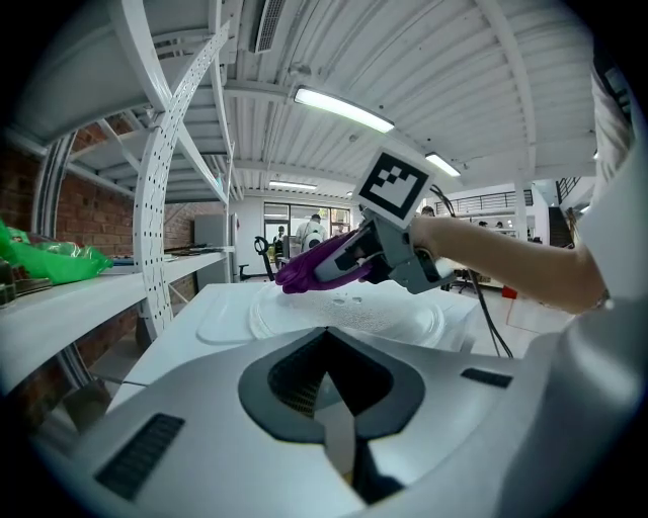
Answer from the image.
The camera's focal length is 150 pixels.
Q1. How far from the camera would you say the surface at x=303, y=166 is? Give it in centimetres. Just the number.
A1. 332

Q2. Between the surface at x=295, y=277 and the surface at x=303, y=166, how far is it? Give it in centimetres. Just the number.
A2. 379

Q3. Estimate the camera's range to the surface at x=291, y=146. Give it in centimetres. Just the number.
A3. 250

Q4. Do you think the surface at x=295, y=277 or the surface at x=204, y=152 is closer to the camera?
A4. surface at x=295, y=277

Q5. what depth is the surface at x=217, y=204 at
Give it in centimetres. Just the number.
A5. 295

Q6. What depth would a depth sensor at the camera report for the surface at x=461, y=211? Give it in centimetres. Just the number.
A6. 353

